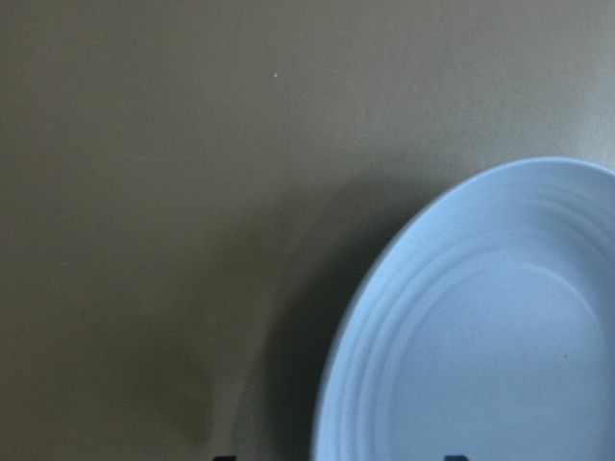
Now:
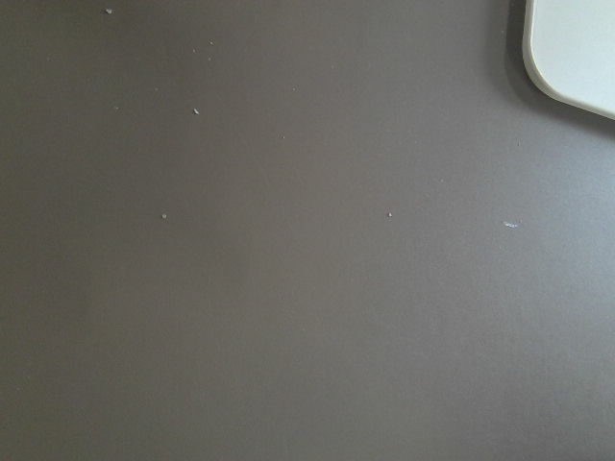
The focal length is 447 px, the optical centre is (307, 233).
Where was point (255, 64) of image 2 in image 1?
out of view
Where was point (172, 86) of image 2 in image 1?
out of view
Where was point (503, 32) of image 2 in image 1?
out of view
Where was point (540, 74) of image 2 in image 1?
out of view
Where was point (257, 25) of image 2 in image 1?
out of view
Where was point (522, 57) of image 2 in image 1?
out of view
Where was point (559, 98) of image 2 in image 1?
out of view
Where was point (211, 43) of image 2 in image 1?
out of view
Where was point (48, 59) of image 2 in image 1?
out of view
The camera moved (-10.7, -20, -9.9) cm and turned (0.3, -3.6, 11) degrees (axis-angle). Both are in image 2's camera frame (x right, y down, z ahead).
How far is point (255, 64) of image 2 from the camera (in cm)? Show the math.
Match in image 1: out of view, so can't triangulate
Depth ≈ 26.3 cm
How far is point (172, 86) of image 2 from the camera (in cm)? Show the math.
Match in image 1: out of view, so can't triangulate
Depth ≈ 24.8 cm
